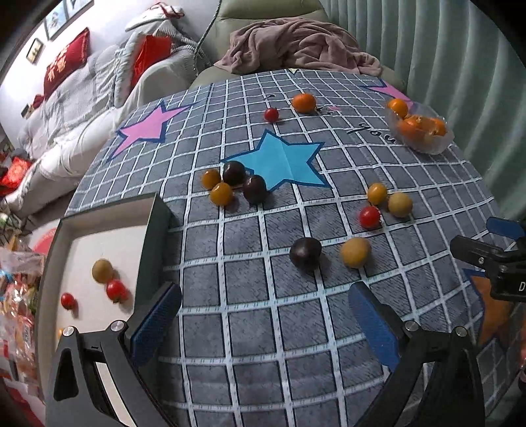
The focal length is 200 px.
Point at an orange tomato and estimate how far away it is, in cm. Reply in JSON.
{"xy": [398, 105], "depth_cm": 22.1}
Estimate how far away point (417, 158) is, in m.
0.223
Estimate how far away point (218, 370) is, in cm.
12.3
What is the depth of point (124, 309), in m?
0.149
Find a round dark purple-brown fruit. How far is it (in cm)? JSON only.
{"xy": [305, 251], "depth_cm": 15.0}
